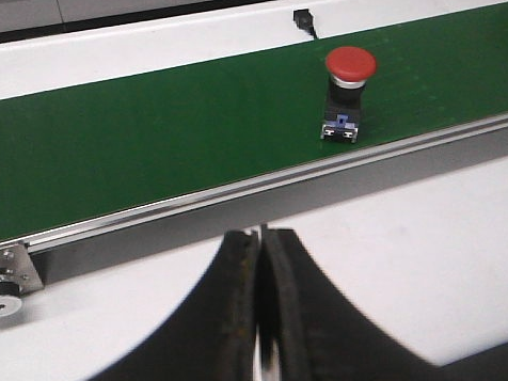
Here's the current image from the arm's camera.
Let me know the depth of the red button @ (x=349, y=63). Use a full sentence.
The range from the camera to the red button @ (x=349, y=63) is 0.402 m.
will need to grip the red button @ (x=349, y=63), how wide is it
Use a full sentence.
The span of the red button @ (x=349, y=63) from edge to edge is 0.038 m.
